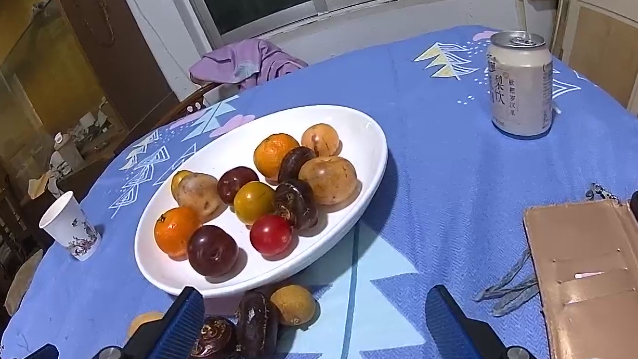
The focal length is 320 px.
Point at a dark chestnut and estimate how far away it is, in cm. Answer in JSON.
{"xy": [289, 169], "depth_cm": 26.5}
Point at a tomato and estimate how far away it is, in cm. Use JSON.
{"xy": [272, 235], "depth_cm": 22.8}
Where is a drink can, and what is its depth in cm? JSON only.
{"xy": [520, 68], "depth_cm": 21.0}
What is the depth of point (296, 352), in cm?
18.7
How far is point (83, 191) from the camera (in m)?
1.137
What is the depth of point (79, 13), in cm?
82.4
